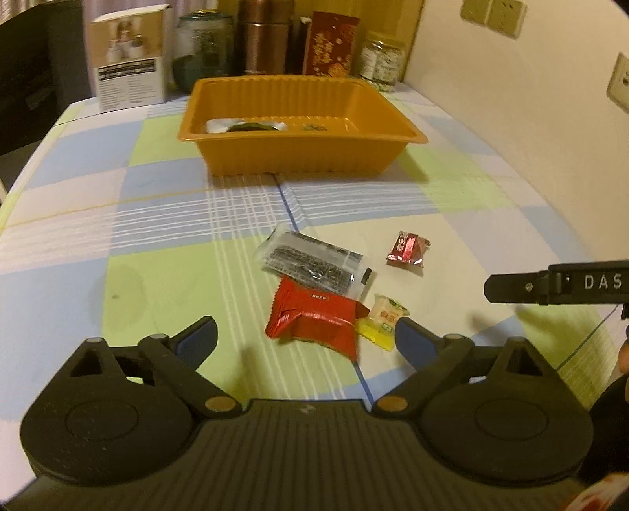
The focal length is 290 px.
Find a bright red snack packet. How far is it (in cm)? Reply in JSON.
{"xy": [324, 318], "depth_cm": 18.2}
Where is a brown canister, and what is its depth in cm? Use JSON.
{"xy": [265, 22], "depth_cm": 41.9}
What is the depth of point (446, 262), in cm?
26.8
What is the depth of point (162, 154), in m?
0.330
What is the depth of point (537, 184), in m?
0.416
